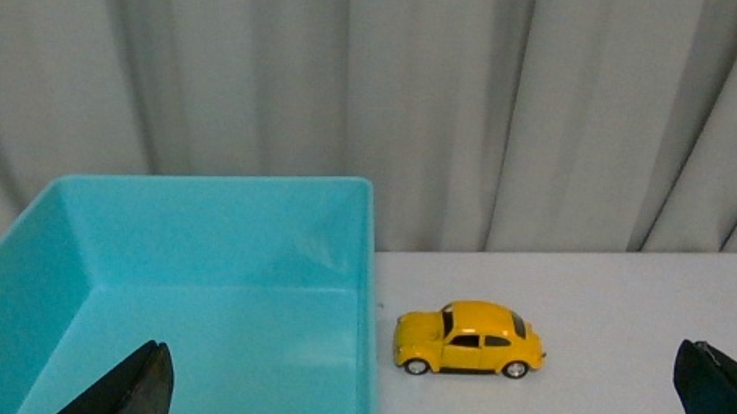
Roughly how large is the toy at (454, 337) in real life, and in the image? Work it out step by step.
True span ~ 10.1 cm
Opposite edges: (396, 335), (540, 341)
Span in pixels = sqrt((540 - 396)**2 + (341 - 335)**2) = 144 px
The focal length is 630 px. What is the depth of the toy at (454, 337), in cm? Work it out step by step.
Distance = focal length * true span / span in pixels = 630 * 10.1 / 144 = 44.2 cm
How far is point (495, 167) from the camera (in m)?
0.530
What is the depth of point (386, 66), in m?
0.468
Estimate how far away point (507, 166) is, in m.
0.519
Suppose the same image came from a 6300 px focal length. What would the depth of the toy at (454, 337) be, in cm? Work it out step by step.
Distance = focal length * true span / span in pixels = 6300 * 10.1 / 144 = 441.9 cm
